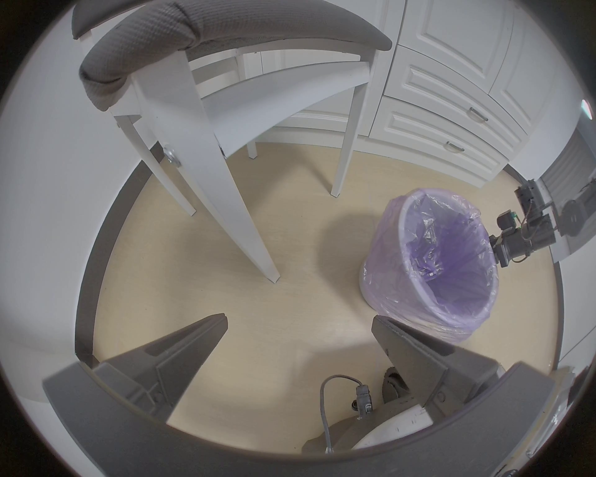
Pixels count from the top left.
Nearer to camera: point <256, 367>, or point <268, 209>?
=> point <256, 367>
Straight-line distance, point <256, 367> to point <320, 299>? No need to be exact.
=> 23 centimetres
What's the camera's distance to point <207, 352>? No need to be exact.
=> 7 centimetres
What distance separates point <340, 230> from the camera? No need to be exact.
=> 47 centimetres
